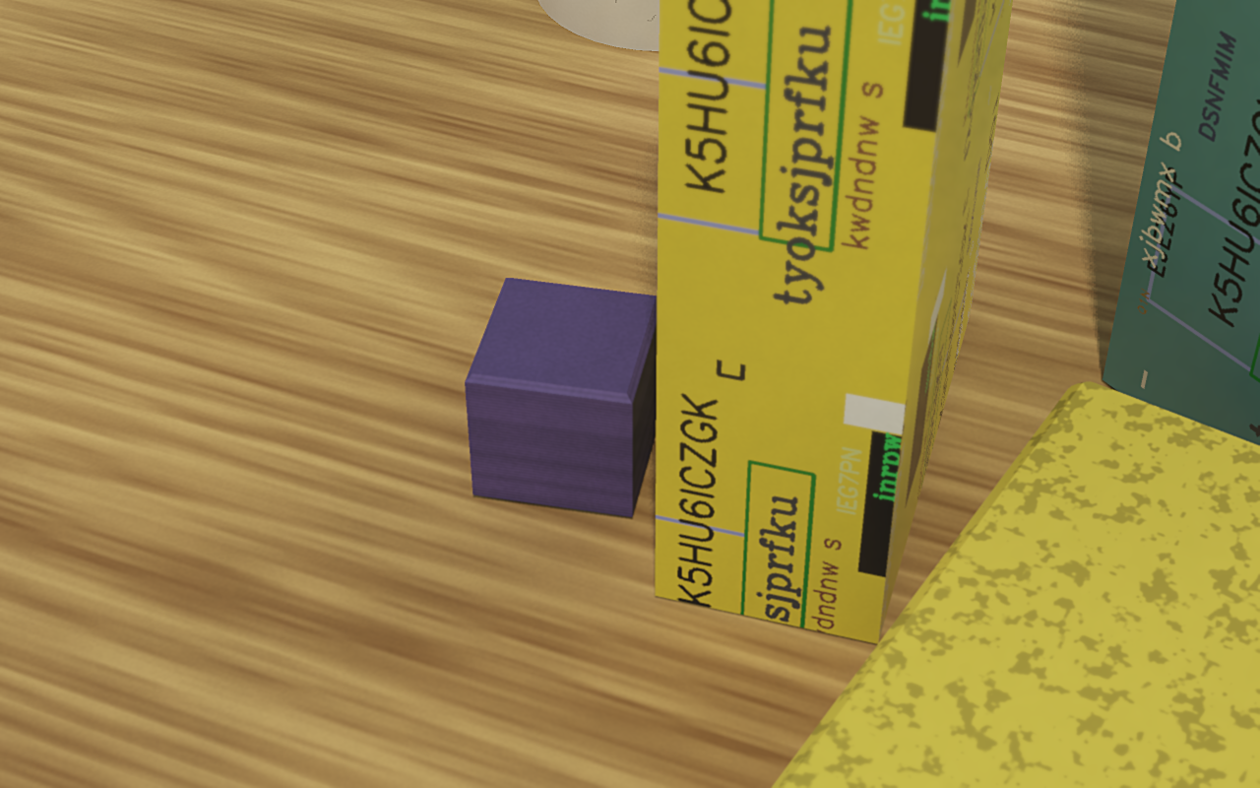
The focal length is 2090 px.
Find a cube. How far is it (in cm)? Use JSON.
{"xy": [564, 397], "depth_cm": 33.3}
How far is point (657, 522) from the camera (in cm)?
32.4
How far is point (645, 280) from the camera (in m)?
0.40
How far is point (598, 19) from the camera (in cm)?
45.5
